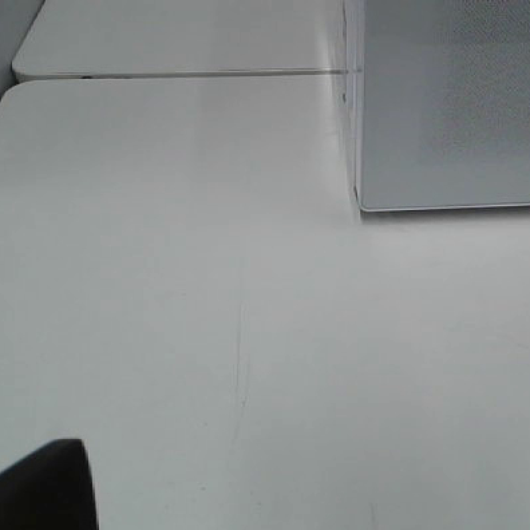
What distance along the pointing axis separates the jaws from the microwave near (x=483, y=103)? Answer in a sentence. For the fingertips to be even with the microwave near (x=483, y=103), the arm must advance 376 mm.
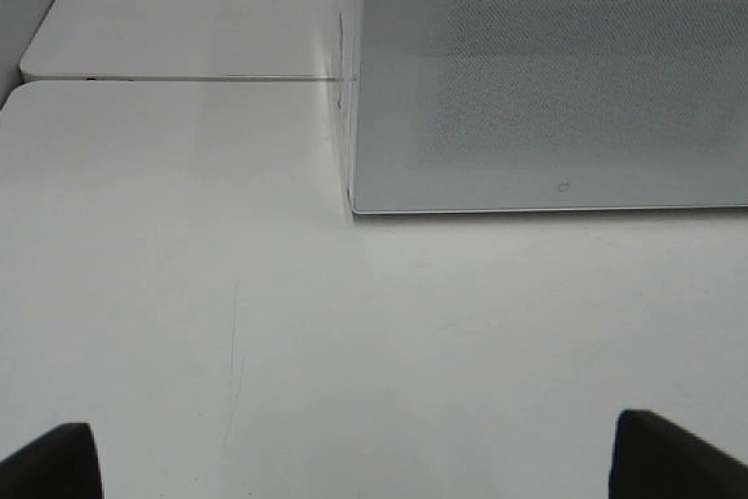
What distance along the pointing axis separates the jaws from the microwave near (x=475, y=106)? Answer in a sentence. For the fingertips to be even with the microwave near (x=475, y=106), the arm must advance 385 mm.
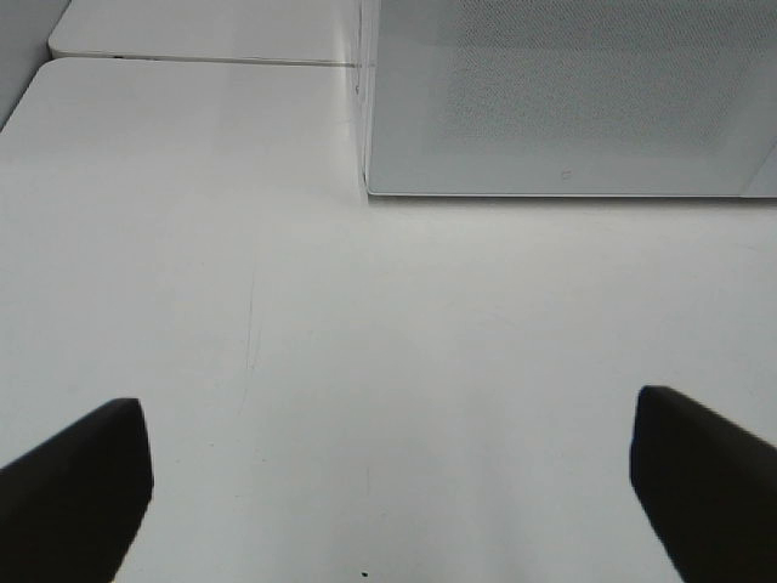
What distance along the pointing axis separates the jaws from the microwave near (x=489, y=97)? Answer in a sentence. For the fingertips to be even with the microwave near (x=489, y=97), the arm must advance 386 mm.
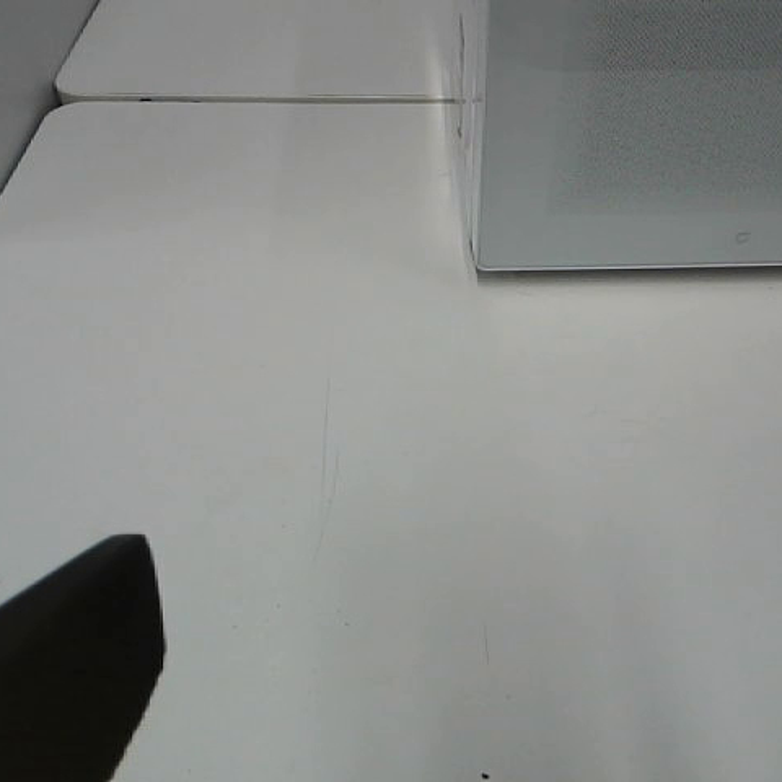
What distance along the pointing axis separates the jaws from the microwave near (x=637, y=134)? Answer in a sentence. For the fingertips to be even with the microwave near (x=637, y=134), the arm must advance 373 mm.
